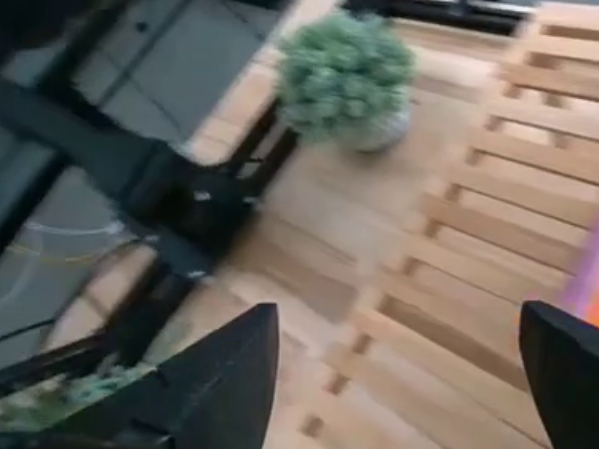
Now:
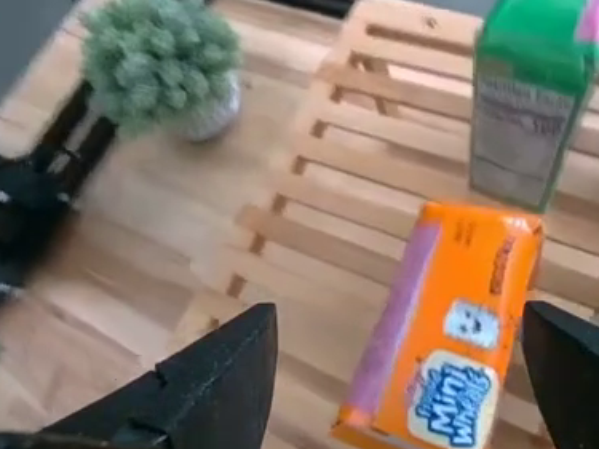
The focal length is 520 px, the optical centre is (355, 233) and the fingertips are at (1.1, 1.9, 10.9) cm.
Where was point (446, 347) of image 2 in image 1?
out of view
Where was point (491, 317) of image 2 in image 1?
out of view
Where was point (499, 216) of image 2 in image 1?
out of view
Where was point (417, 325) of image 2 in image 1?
out of view
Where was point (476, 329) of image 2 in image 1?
out of view
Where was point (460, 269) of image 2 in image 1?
out of view
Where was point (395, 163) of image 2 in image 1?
[577, 155]
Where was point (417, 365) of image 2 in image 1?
out of view
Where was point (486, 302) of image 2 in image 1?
out of view
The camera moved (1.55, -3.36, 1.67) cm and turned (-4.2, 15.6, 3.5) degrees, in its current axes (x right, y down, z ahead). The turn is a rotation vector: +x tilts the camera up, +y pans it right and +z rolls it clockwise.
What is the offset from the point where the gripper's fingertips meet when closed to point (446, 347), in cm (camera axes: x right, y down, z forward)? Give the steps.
Match in image 1: out of view, so can't triangulate
Estimated depth ≈ 13.3 cm
Right of the camera = (x - centre x) · depth / focal length = (446 - 355) · 13.3 / 520 = 2.3 cm
Down from the camera = (y - centre y) · depth / focal length = (347 - 233) · 13.3 / 520 = 2.9 cm
Offset = (right, down, depth) - fingertips = (2.3, 2.9, 13.3) - (1.1, 1.9, 10.9) = (1.2, 1.0, 2.4) cm
Would closing now pinch that exact spot? no
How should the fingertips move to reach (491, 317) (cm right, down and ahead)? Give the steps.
Match in image 1: out of view, so can't triangulate
Estimated depth ≈ 13.3 cm
Right of the camera = (x - centre x) · depth / focal length = (491 - 355) · 13.3 / 520 = 3.5 cm
Down from the camera = (y - centre y) · depth / focal length = (317 - 233) · 13.3 / 520 = 2.1 cm
Offset = (right, down, depth) - fingertips = (3.5, 2.1, 13.3) - (1.1, 1.9, 10.9) = (2.4, 0.2, 2.4) cm
Would closing now pinch that exact spot? no
